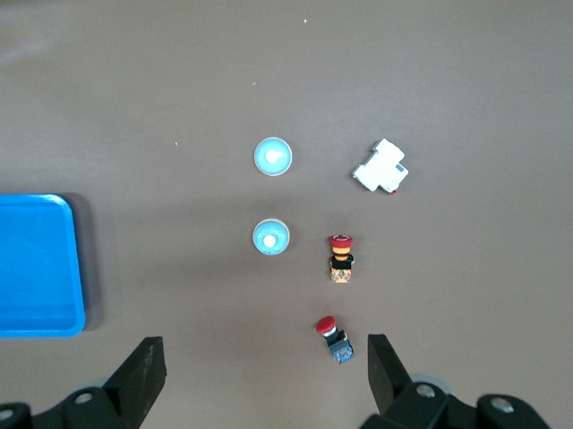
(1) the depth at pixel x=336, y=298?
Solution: 0.625 m.
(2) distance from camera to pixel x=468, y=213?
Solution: Somewhere near 0.588 m.
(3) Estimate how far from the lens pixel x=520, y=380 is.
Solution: I'd estimate 0.630 m.
